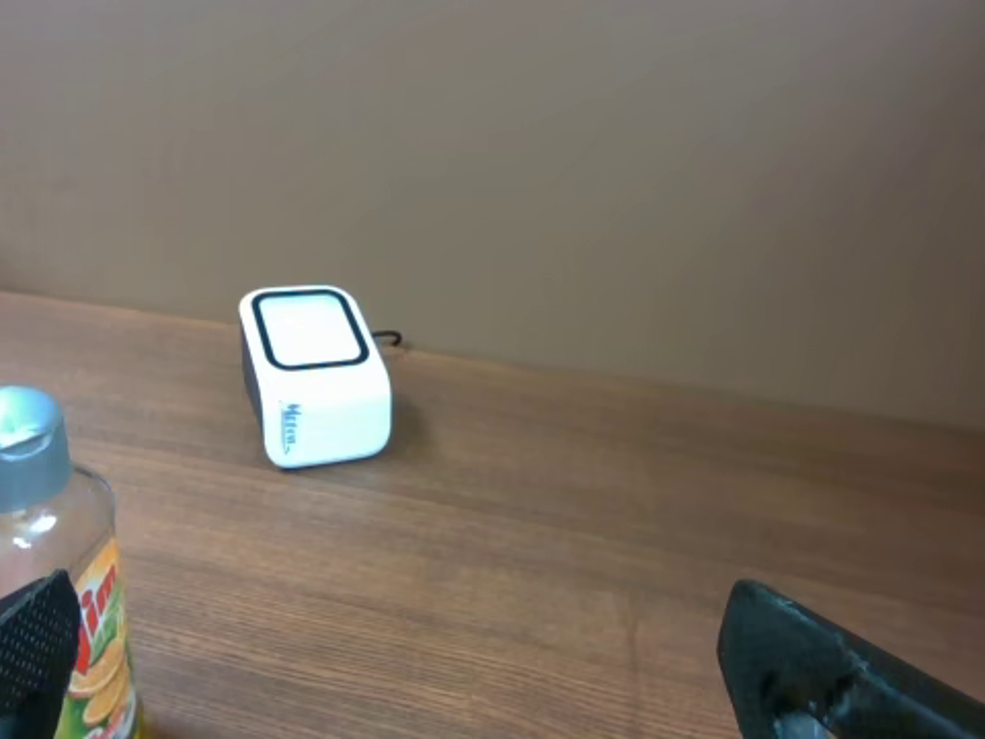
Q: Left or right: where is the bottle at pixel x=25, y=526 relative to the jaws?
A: Left.
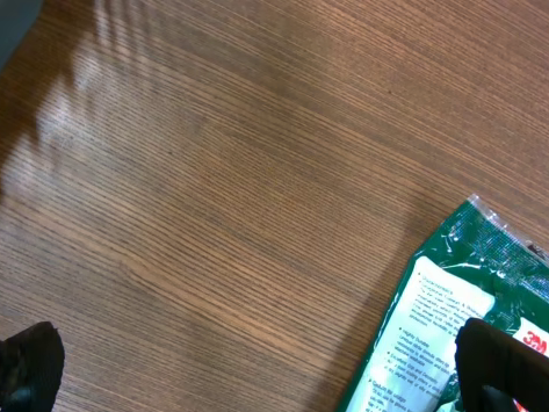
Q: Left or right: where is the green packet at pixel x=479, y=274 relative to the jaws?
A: Right.
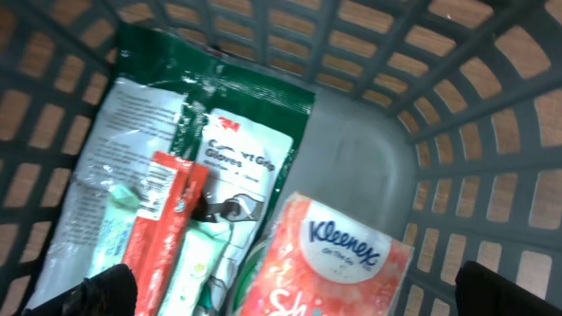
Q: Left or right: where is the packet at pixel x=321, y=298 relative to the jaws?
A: Right.
